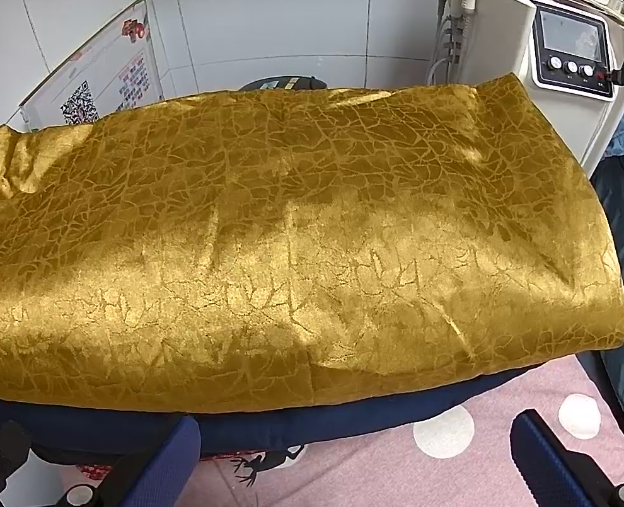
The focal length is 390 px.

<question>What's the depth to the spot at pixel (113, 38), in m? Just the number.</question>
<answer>0.807</answer>
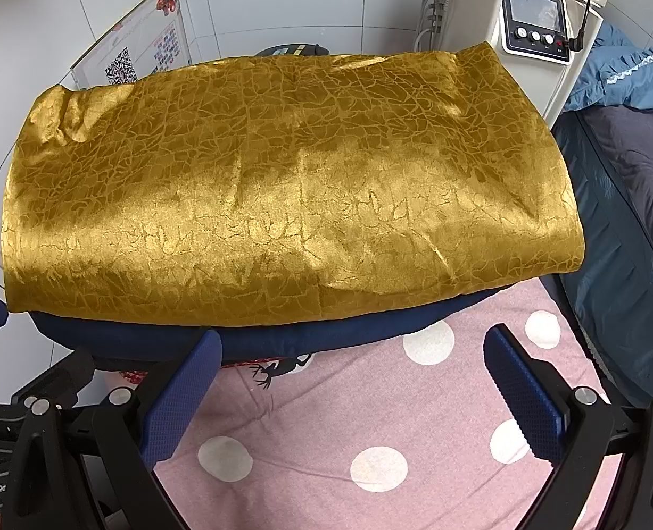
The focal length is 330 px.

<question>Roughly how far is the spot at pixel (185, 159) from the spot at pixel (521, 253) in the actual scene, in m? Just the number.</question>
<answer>0.257</answer>
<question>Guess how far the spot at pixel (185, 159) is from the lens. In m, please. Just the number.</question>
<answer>0.206</answer>
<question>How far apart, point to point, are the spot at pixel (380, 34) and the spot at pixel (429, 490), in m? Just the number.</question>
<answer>1.308</answer>
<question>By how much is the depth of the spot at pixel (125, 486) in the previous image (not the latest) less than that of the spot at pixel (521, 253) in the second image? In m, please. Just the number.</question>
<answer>0.149</answer>
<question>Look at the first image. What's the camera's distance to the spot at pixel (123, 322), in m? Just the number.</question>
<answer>0.190</answer>
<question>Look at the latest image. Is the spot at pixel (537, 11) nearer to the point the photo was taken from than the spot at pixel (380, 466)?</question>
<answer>No</answer>
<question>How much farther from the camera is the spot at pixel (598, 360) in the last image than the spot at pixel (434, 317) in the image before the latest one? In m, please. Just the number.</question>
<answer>0.587</answer>
